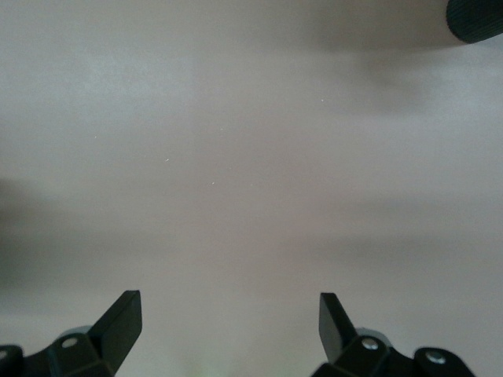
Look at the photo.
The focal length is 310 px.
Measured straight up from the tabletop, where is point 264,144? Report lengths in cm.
Approx. 0.0 cm
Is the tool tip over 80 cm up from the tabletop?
No
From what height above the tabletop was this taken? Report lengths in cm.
Approx. 52.6 cm
